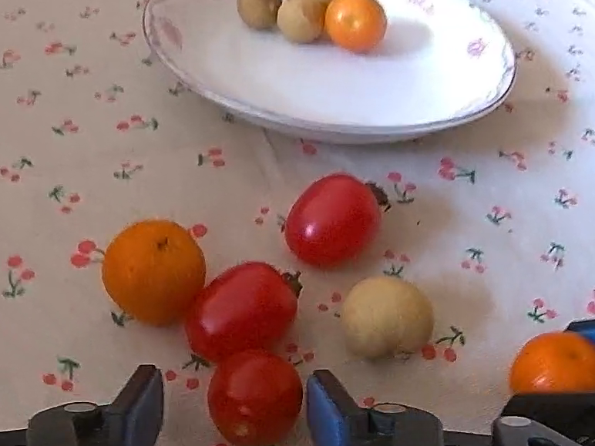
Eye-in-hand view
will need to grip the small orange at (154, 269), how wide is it Around 3.2 cm across.
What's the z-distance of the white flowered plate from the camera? 28.2 cm or so.
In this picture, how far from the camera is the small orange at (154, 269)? Close to 17.7 cm.
